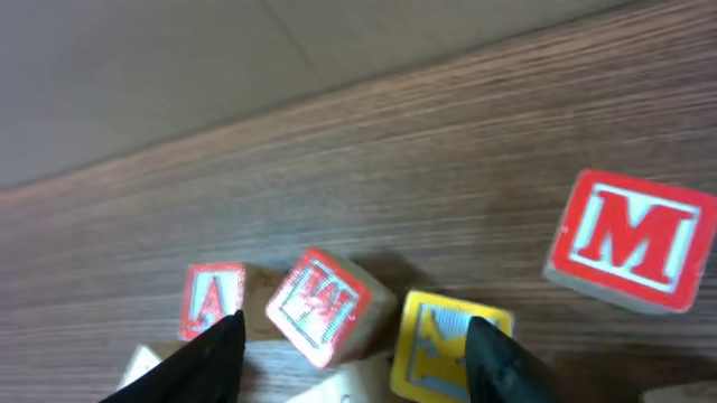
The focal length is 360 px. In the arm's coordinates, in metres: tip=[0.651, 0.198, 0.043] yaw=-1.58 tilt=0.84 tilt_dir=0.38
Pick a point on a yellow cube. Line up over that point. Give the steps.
Yellow cube: pixel (443, 343)
Spot straight below the gripper: (406, 331)
Gap right in the picture ≈ 0.019 m
Gap up in the picture ≈ -0.003 m
Picture right, in the arm's axes = (cos(yaw), sin(yaw)) = (cos(-1.58), sin(-1.58)) = (-0.009, -1.000)
Picture up, in the arm's axes = (-sin(yaw), cos(yaw)) = (1.000, -0.009)
Move = gap right × picture right + gap up × picture up = 0.019 × (-0.009, -1.000) + (-0.003) × (1.000, -0.009) = (-0.003, -0.019) m
Goal = tip + move = (0.651, 0.198) + (-0.003, -0.019) = (0.648, 0.179) m
Length of the move = √((-0.003)² + (-0.019)²) = 0.019 m
Lined up before moving (within 0.02 m)? 0.019 < 0.02, so yes
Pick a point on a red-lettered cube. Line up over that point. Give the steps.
Red-lettered cube: pixel (319, 305)
Spot straight below the gripper: (406, 331)
Gap right in the picture ≈ -0.023 m
Gap up in the picture ≈ 0.009 m
Picture right, in the arm's axes = (cos(yaw), sin(yaw)) = (cos(-1.58), sin(-1.58)) = (-0.009, -1.000)
Picture up, in the arm's axes = (-sin(yaw), cos(yaw)) = (1.000, -0.009)
Move = gap right × picture right + gap up × picture up = -0.023 × (-0.009, -1.000) + 0.009 × (1.000, -0.009) = (0.009, 0.023) m
Goal = tip + move = (0.651, 0.198) + (0.009, 0.023) = (0.660, 0.221) m
Length of the move = √(0.009² + 0.023²) = 0.025 m
Lined up before moving (within 0.02 m)? 0.025 ≥ 0.02, so no
